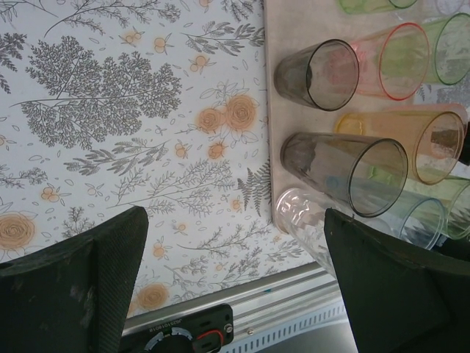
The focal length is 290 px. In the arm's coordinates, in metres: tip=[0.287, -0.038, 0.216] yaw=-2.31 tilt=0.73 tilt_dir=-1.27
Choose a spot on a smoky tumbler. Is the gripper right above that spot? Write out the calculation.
Smoky tumbler: at (345, 169)
Where the gripper would land: (163, 151)
Error right in the image ~ 0.149 m
Error up in the image ~ -0.008 m
Image right, in the arm's axes = (cos(yaw), sin(yaw)) = (cos(-2.31), sin(-2.31)) = (-0.674, -0.739)
Image up, in the arm's axes = (-sin(yaw), cos(yaw)) = (0.739, -0.674)
Move = error right * image right + error up * image up = 0.149 * (-0.674, -0.739) + (-0.008) * (0.739, -0.674) = (-0.106, -0.105) m
Goal = tip + move = (0.287, -0.038) + (-0.106, -0.105) = (0.181, -0.143) m
Distance to move = sqrt((-0.106)**2 + (-0.105)**2) = 0.149 m
Lined up (within 0.02 m)? 0.149 >= 0.02, so no
